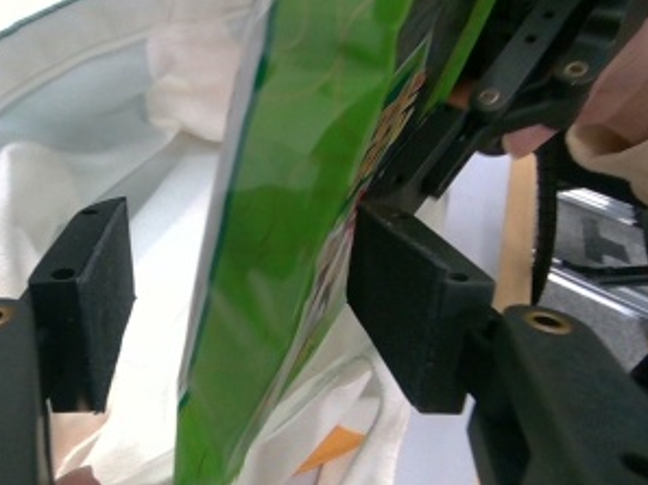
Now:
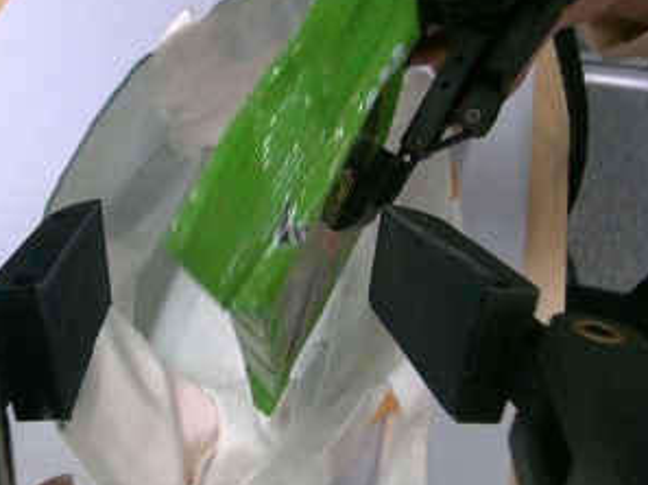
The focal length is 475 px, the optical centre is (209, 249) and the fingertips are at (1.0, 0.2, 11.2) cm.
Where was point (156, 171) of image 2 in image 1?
[121, 123]
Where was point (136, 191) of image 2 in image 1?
[93, 127]
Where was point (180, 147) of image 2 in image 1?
[155, 114]
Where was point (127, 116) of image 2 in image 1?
[114, 27]
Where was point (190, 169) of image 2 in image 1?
[159, 143]
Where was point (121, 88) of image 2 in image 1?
out of view
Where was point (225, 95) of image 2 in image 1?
[219, 78]
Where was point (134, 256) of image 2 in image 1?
[69, 184]
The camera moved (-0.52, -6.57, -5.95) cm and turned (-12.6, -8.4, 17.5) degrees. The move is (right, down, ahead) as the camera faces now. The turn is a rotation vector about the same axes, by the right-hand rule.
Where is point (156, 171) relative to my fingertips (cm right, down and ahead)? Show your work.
Match in image 1: (121, 123)
Lens distortion: small
Without the rotation = (121, 123) rotated by (12.6, 8.4, -17.5) degrees = (135, 33)
Disparity in y = 33 − 171 = -138 px
Pixels from centre = 33 − 249 = -216 px
Depth = (focal length × move down − pixels from centre × move ahead) ÷ disparity = (475 × (-6.57) − (-216) × (-5.95)) ÷ (-138) = (-3120.75 − 1285.2) ÷ (-138) = -4405.95 ÷ (-138) = 31.9 cm
Right of the camera = (x − centre x) × depth ÷ focal length = (156 − 209) × 31.9 ÷ 475 = -3.6 cm
Down from the camera = (y − centre y) × depth ÷ focal length = (171 − 249) × 31.9 ÷ 475 = -5.2 cm
From the fingertips = (right, down, depth) − fingertips = (-3.6, -5.2, 31.9) − (1.0, 0.2, 11.2) = (-4.6, -5.4, 20.7) cm
Would closing now pinch that exact spot? no
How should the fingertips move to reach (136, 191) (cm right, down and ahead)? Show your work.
Match in image 1: (93, 127)
Lens distortion: small
Without the rotation = (93, 127) rotated by (12.6, 8.4, -17.5) degrees = (109, 48)
Disparity in y = 48 − 191 = -143 px
Pixels from centre = 48 − 249 = -201 px
Depth = (focal length × move down − pixels from centre × move ahead) ÷ disparity = (475 × (-6.57) − (-201) × (-5.95)) ÷ (-143) = (-3120.75 − 1195.95) ÷ (-143) = -4316.7 ÷ (-143) = 30.2 cm
Right of the camera = (x − centre x) × depth ÷ focal length = (136 − 209) × 30.2 ÷ 475 = -4.6 cm
Down from the camera = (y − centre y) × depth ÷ focal length = (191 − 249) × 30.2 ÷ 475 = -3.7 cm
From the fingertips = (right, down, depth) − fingertips = (-4.6, -3.7, 30.2) − (1.0, 0.2, 11.2) = (-5.6, -3.9, 19.0) cm
Would closing now pinch that exact spot? no
